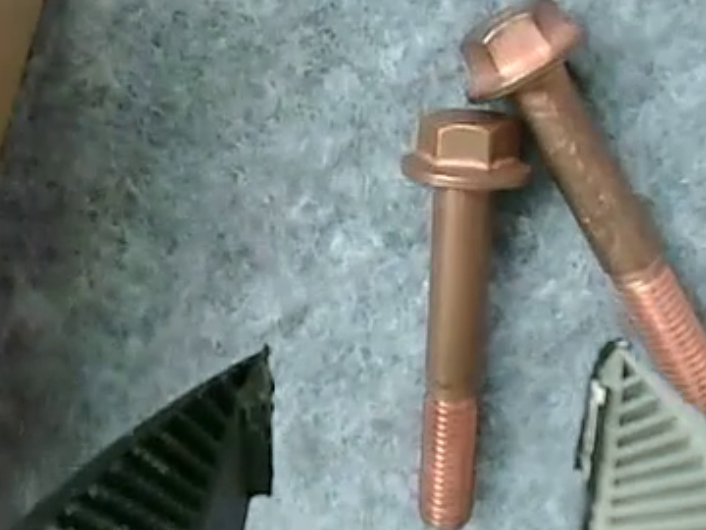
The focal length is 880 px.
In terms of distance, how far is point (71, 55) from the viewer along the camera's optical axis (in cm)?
14.9

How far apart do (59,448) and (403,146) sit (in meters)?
0.087

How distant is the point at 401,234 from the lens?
0.153 metres

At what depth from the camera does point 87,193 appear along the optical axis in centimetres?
15.5

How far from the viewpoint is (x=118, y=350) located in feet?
0.532

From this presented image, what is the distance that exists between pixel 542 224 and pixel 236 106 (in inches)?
2.19

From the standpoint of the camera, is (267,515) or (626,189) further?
(267,515)

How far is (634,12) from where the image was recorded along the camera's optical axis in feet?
0.464

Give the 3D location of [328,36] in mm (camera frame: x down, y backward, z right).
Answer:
(-38, -145, -4)

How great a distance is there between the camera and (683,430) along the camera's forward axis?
105 mm

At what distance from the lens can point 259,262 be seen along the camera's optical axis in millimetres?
156

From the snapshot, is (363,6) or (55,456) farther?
(55,456)

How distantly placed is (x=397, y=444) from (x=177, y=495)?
0.068 metres

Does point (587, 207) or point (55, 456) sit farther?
point (55, 456)

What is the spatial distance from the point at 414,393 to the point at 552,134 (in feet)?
0.174

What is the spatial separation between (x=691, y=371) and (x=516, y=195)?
4.1cm

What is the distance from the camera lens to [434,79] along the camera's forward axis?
0.146 meters

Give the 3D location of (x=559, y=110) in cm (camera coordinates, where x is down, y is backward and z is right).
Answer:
(-2.3, -13.5, 3.1)

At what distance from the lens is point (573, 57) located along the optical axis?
14.4 cm

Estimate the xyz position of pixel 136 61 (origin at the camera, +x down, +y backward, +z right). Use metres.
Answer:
(-0.034, -0.148, -0.037)
